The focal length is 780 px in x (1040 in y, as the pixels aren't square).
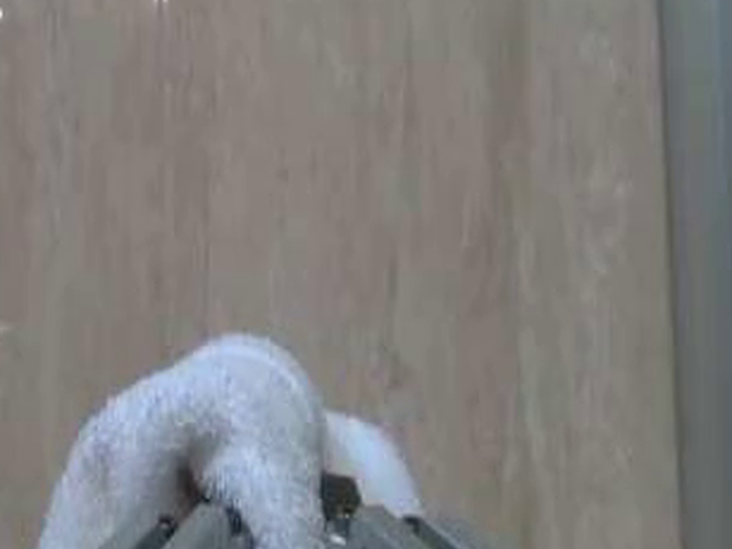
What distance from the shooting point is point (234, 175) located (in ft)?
1.266

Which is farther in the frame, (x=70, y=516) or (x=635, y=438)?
(x=635, y=438)

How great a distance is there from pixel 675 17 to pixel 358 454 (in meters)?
0.282

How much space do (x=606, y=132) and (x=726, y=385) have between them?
4.15 inches

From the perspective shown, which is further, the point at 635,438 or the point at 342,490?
the point at 635,438

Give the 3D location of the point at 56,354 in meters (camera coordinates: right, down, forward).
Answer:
(-0.154, 0.030, 0.369)

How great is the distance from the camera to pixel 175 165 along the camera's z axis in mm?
381

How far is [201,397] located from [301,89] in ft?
0.777

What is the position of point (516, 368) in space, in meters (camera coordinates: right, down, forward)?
(0.073, 0.035, 0.405)

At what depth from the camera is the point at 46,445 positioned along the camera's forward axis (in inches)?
14.43

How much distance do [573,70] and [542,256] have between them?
0.073 m

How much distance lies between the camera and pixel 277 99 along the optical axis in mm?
391

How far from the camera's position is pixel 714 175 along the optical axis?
0.393 m

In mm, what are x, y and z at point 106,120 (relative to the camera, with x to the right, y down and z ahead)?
(-131, -58, 377)

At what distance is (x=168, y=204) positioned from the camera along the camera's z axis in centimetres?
38.0

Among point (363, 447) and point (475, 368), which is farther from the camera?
point (475, 368)

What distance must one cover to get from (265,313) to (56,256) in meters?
0.108

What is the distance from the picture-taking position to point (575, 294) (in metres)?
0.411

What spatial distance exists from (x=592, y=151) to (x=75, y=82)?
263mm

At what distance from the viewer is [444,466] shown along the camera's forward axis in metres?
0.397

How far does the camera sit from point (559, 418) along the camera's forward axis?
0.407 metres
